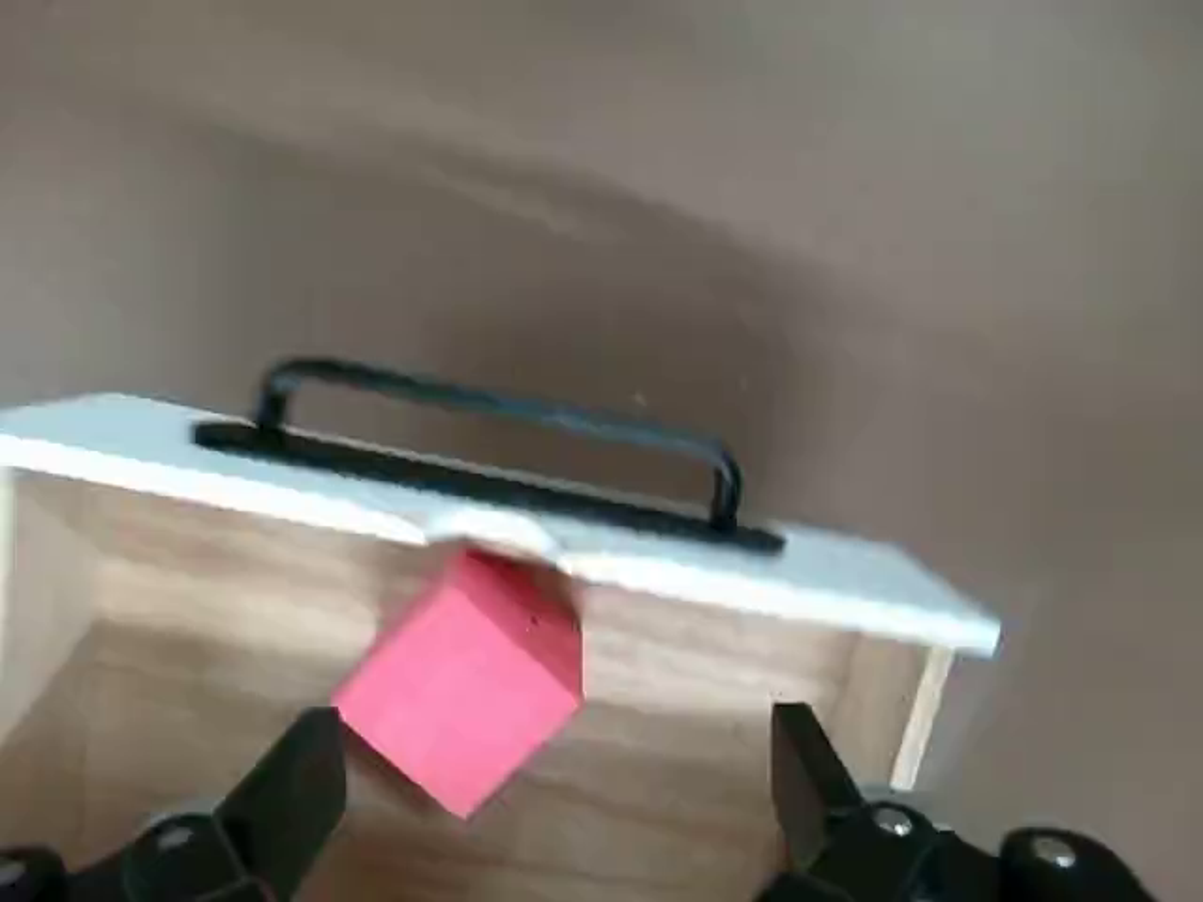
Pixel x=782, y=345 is 0.000 m above the table.
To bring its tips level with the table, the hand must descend 0.252 m.
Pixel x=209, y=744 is 0.119 m above the table.
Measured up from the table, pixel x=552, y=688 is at 0.182 m.
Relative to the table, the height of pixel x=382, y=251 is 0.000 m.
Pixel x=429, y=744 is 0.184 m above the table.
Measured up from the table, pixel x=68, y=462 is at 0.176 m.
